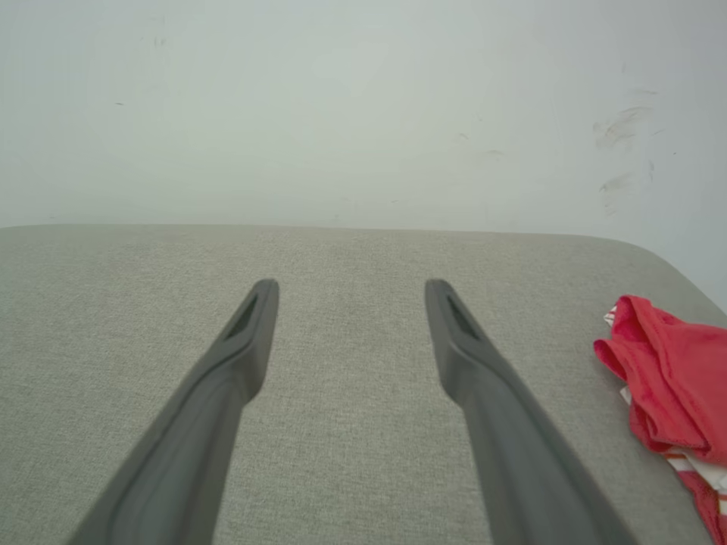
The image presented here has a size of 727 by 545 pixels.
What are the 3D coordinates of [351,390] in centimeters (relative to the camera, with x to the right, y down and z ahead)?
(-0.9, 9.1, 28.6)

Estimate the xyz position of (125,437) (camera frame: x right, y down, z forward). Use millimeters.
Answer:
(-171, 119, 255)

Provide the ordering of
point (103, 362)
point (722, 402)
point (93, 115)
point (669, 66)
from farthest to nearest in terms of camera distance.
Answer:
point (93, 115) > point (669, 66) > point (103, 362) > point (722, 402)

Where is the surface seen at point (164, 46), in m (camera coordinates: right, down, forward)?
(-0.328, -0.374, 0.580)

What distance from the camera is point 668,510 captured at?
0.223m

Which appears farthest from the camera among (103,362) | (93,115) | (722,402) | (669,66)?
(93,115)

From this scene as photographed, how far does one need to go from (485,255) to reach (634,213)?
38.5cm

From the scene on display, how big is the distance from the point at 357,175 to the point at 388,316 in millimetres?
378

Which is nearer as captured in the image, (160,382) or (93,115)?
(160,382)

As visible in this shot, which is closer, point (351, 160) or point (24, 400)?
point (24, 400)

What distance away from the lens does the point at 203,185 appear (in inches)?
27.62

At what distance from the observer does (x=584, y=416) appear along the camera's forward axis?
0.901 ft

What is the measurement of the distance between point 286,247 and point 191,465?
1.426 ft

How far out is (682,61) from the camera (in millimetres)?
532

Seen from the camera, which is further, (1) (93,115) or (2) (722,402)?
(1) (93,115)

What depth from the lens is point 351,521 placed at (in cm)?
21.8

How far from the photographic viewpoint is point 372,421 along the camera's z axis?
0.266 m

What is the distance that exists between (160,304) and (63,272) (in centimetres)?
17.7

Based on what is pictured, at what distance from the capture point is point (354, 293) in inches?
15.40

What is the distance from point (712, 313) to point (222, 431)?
0.505 metres

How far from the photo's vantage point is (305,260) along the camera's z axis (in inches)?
17.66

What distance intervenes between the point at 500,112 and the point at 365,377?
1.640ft

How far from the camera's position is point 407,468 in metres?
0.242
